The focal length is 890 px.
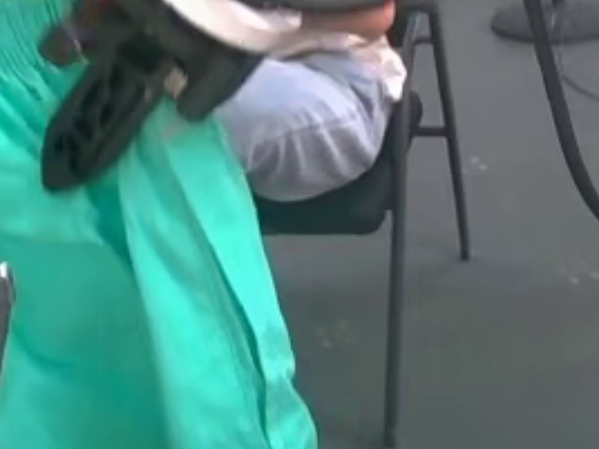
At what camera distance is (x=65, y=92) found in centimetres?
31.0

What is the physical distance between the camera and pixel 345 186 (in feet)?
3.68

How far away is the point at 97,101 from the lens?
0.30 meters

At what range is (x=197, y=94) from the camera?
0.29 meters

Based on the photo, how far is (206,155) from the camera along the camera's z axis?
0.33 meters

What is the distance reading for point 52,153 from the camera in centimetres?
31.2

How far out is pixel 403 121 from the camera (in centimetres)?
114.9

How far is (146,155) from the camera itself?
321mm
